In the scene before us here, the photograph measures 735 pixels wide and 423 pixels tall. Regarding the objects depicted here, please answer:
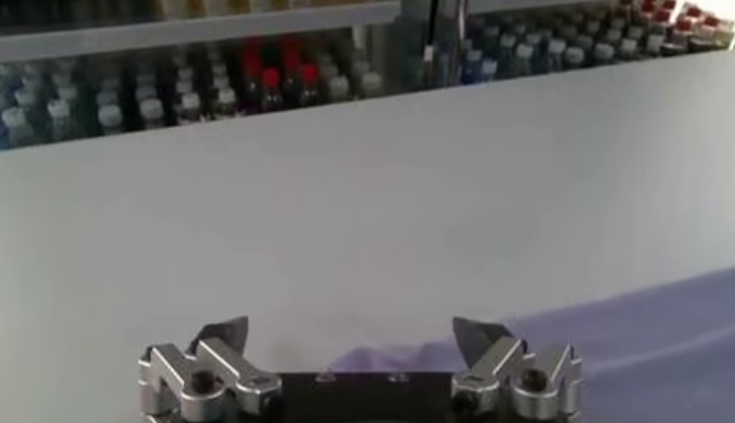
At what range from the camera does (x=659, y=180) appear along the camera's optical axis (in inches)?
14.40

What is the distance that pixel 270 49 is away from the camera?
100.5 centimetres

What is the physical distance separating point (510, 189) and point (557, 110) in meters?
0.13

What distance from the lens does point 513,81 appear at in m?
0.48

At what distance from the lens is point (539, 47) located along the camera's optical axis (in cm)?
114.4

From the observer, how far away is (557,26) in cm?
126.4

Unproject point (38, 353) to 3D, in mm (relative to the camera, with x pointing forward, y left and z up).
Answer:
(223, 155, -67)

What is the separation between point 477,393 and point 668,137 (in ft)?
1.11

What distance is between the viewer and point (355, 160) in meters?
0.36

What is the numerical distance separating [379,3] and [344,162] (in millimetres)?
633

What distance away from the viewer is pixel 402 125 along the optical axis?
406 millimetres

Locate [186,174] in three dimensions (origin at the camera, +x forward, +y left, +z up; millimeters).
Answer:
(340, 127, 26)

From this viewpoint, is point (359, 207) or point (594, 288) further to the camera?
point (359, 207)

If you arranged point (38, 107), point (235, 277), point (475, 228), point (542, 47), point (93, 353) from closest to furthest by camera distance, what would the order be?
point (93, 353), point (235, 277), point (475, 228), point (38, 107), point (542, 47)

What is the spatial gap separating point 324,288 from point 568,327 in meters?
0.12

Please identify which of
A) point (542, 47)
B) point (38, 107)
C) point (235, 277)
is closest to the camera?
point (235, 277)

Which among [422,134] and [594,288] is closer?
[594,288]

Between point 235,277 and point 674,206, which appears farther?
point 674,206

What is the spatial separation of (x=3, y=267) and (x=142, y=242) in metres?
0.08

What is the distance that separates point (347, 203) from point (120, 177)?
0.520 feet

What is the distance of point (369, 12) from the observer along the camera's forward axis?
90.1 cm

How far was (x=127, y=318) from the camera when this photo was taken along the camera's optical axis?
0.24 meters

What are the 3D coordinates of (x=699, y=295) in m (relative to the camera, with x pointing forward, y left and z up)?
(0.281, -0.174, -0.044)
